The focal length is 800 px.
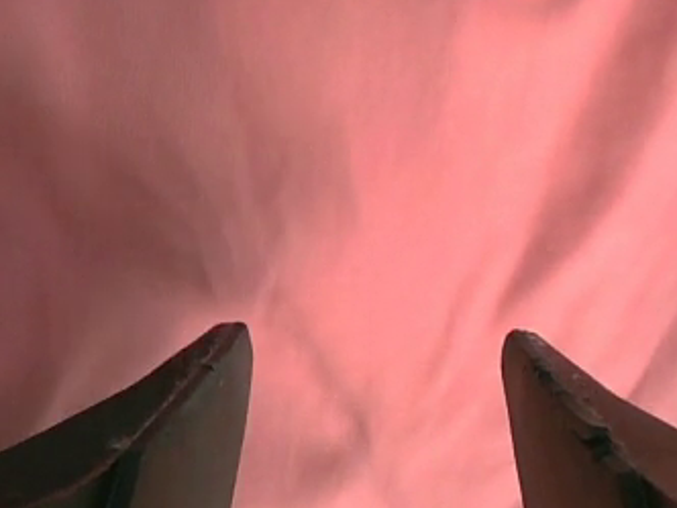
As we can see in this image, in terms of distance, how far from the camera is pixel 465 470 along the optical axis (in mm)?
241

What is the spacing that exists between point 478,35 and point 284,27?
0.046 metres

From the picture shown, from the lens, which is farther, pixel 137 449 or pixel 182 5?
pixel 182 5

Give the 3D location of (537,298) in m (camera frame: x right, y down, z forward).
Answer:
(0.056, 0.013, 0.223)

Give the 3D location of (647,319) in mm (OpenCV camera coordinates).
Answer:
(102, 22, 257)

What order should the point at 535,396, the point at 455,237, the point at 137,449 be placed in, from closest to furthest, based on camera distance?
the point at 137,449 < the point at 535,396 < the point at 455,237

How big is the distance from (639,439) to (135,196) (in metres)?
0.102

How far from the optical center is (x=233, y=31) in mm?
147

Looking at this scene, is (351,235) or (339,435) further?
(339,435)

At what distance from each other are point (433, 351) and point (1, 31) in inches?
5.06

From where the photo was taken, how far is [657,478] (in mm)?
77

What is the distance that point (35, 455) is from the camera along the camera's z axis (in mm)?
85

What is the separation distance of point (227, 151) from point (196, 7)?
0.093ft

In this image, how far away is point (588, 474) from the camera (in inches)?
3.55

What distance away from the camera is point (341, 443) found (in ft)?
0.668

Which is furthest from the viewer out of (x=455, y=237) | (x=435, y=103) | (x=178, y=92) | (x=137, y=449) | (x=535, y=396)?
(x=455, y=237)

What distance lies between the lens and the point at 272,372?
0.591 feet

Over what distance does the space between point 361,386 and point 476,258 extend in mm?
43

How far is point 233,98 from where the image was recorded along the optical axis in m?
0.153

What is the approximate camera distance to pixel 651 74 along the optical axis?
204 millimetres

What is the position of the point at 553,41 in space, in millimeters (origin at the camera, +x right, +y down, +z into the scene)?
(51, -50, 183)

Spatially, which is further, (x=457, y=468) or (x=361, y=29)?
(x=457, y=468)

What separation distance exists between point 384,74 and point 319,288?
0.050 metres
